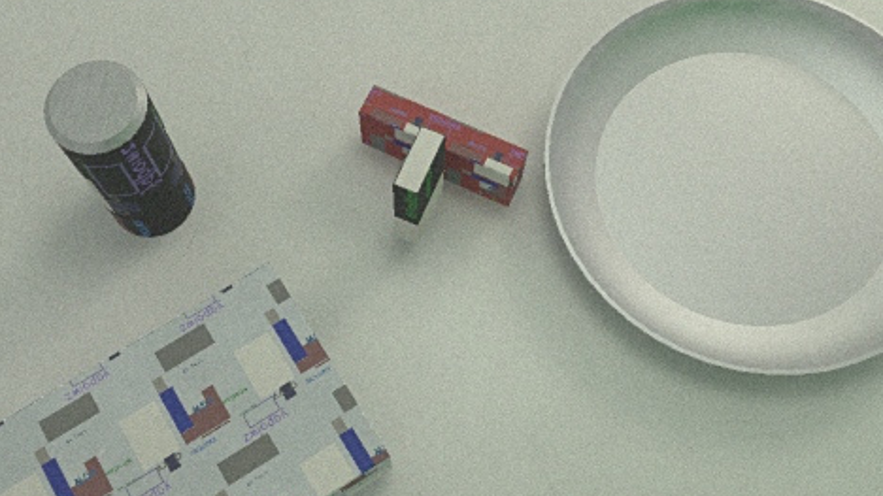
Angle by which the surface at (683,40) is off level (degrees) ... 23 degrees
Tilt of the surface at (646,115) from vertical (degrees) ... 90 degrees
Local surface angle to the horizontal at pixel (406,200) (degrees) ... 89 degrees
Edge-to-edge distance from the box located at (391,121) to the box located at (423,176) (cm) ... 0.8 centimetres
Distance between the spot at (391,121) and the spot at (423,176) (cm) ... 6.6 centimetres
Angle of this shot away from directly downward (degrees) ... 19 degrees
